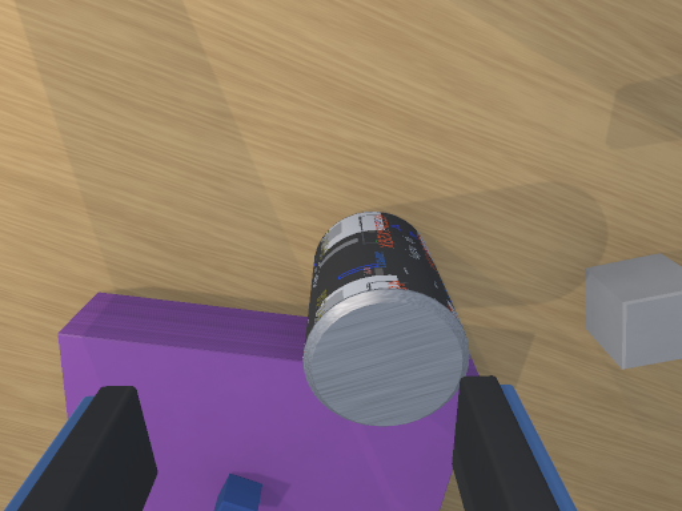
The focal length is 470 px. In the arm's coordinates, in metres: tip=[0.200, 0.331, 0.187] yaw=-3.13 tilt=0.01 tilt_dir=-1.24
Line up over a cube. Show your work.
Cube: at (239, 495)
Spot straight below the gripper: (324, 187)
Gap right in the image ≈ -0.060 m
Gap up in the image ≈ -0.181 m
Image right, in the arm's axes = (cos(yaw), sin(yaw)) = (cos(-3.13), sin(-3.13)) = (-1.000, -0.012)
Image up, in the arm's axes = (-sin(yaw), cos(yaw)) = (0.012, -1.000)
Move = gap right · image right + gap up · image up = -0.060 · (-1.000, -0.012) + (-0.181) · (0.012, -1.000) = (0.058, 0.182) m
Target = tip + move = (0.200, 0.331) + (0.058, 0.182) = (0.258, 0.513) m
Length of the move = √(0.058² + 0.182²) = 0.191 m
Lined up already (within 0.02 m)? 0.191 ≥ 0.02, so no
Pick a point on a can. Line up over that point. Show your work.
Can: at (381, 325)
Spot straight below the gripper: (324, 187)
Gap right in the image ≈ 0.026 m
Gap up in the image ≈ -0.030 m
Image right, in the arm's axes = (cos(yaw), sin(yaw)) = (cos(-3.13), sin(-3.13)) = (-1.000, -0.012)
Image up, in the arm's axes = (-sin(yaw), cos(yaw)) = (0.012, -1.000)
Move = gap right · image right + gap up · image up = 0.026 · (-1.000, -0.012) + (-0.030) · (0.012, -1.000) = (-0.026, 0.030) m
Target = tip + move = (0.200, 0.331) + (-0.026, 0.030) = (0.174, 0.361) m
Length of the move = √((-0.026)² + 0.030²) = 0.040 m
Lined up already (within 0.02 m)? 0.040 ≥ 0.02, so no
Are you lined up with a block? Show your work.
Block: at (636, 309)
Spot straight below the gripper: (324, 187)
Gap right in the image ≈ 0.175 m
Gap up in the image ≈ -0.063 m
Image right, in the arm's axes = (cos(yaw), sin(yaw)) = (cos(-3.13), sin(-3.13)) = (-1.000, -0.012)
Image up, in the arm's axes = (-sin(yaw), cos(yaw)) = (0.012, -1.000)
Move = gap right · image right + gap up · image up = 0.175 · (-1.000, -0.012) + (-0.063) · (0.012, -1.000) = (-0.176, 0.061) m
Target = tip + move = (0.200, 0.331) + (-0.176, 0.061) = (0.024, 0.392) m
Length of the move = √((-0.176)² + 0.061²) = 0.186 m
Lined up (within 0.02 m)? 0.186 ≥ 0.02, so no
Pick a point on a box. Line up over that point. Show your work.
Box: at (248, 410)
Spot straight below the gripper: (324, 187)
Gap right in the image ≈ -0.050 m
Gap up in the image ≈ -0.126 m
Image right, in the arm's axes = (cos(yaw), sin(yaw)) = (cos(-3.13), sin(-3.13)) = (-1.000, -0.012)
Image up, in the arm's axes = (-sin(yaw), cos(yaw)) = (0.012, -1.000)
Move = gap right · image right + gap up · image up = -0.050 · (-1.000, -0.012) + (-0.126) · (0.012, -1.000) = (0.048, 0.127) m
Target = tip + move = (0.200, 0.331) + (0.048, 0.127) = (0.248, 0.458) m
Length of the move = √(0.048² + 0.127²) = 0.136 m
Lined up already (within 0.02 m)? 0.136 ≥ 0.02, so no
